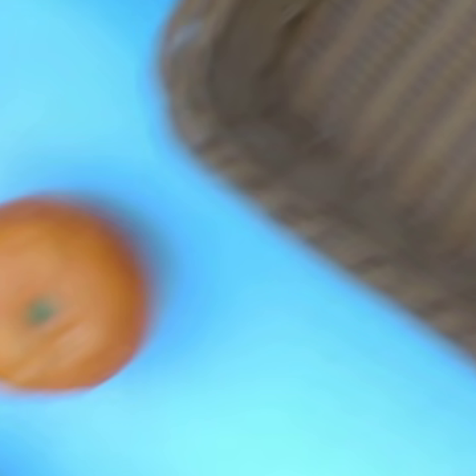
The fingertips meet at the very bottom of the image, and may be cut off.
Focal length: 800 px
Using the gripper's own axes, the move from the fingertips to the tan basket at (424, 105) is 0.07 m to the right, 0.01 m up and 0.20 m forward.
